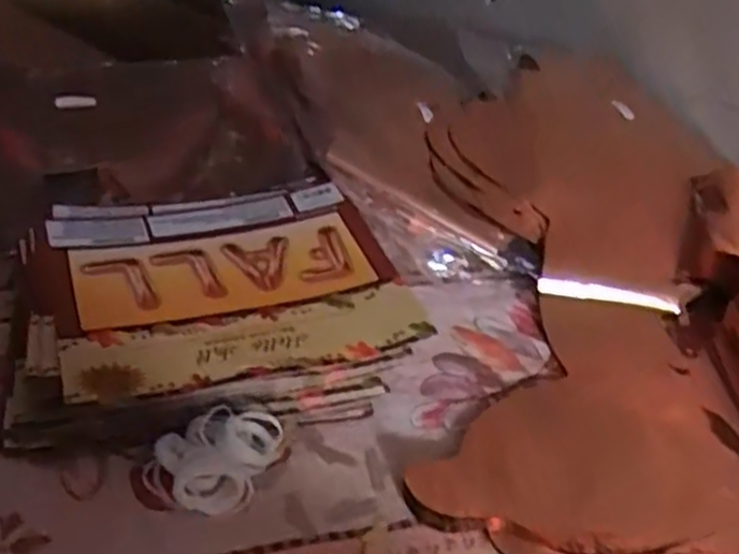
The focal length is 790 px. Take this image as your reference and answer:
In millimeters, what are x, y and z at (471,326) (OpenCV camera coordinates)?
(67, 33, 524)

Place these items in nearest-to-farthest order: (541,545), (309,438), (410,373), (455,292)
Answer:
(541,545) < (309,438) < (410,373) < (455,292)

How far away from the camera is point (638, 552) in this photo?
395 mm

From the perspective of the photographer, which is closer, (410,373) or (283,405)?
(283,405)

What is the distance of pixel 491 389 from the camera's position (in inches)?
18.78

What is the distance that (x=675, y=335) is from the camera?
53.1 cm

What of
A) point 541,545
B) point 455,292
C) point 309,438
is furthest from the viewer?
point 455,292

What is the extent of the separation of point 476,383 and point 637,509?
0.379 feet

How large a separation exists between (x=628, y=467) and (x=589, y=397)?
53 millimetres

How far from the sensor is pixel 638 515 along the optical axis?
41.1 cm

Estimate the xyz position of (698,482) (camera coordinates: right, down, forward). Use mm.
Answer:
(183, 114, 437)

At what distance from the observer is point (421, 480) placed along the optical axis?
400mm

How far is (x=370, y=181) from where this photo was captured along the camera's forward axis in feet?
1.81

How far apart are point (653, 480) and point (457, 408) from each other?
0.375 ft

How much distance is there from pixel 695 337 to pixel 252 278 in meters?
0.30

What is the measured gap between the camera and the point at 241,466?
39.2 cm

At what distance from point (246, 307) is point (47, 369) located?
0.362 feet

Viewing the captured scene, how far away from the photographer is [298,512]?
1.285ft

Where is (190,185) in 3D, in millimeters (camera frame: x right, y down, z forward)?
(-129, -66, 572)

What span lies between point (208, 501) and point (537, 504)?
165 millimetres

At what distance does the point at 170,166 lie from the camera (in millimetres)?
562

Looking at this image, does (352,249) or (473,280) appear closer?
(352,249)
